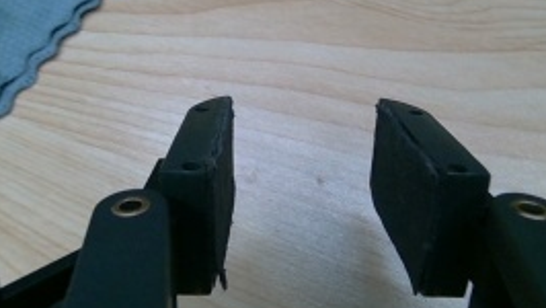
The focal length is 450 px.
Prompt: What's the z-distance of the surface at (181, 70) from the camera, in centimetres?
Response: 15.5 cm

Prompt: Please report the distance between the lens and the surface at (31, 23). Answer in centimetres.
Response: 17.1 cm

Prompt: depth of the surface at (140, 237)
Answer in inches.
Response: 2.6 in

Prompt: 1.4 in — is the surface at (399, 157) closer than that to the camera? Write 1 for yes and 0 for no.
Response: 0

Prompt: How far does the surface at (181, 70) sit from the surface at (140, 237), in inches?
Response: 3.9 in

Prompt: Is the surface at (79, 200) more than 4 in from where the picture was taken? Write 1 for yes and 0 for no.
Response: 1

